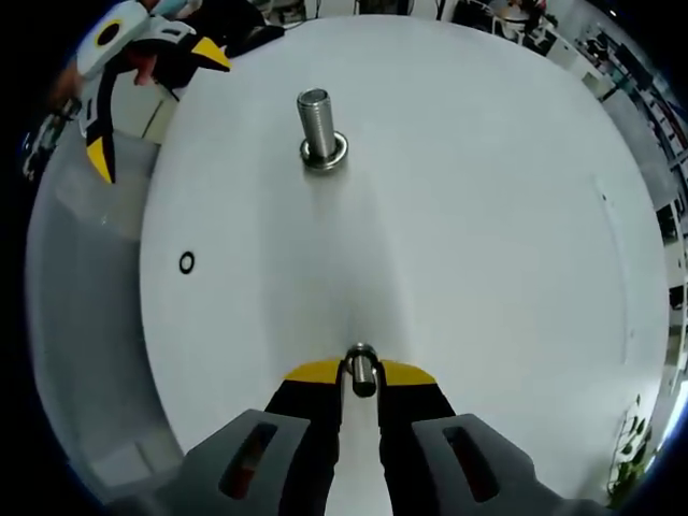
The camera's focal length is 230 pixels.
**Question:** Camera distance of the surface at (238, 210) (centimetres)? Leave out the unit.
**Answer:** 16.0

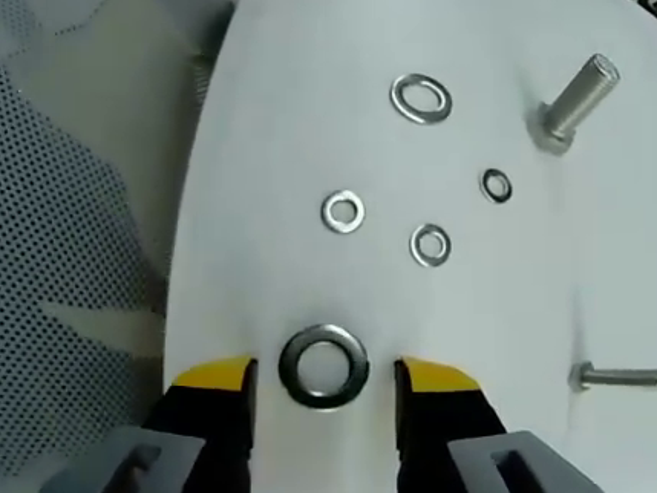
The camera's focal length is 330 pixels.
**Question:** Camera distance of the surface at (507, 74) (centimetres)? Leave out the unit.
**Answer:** 17.1

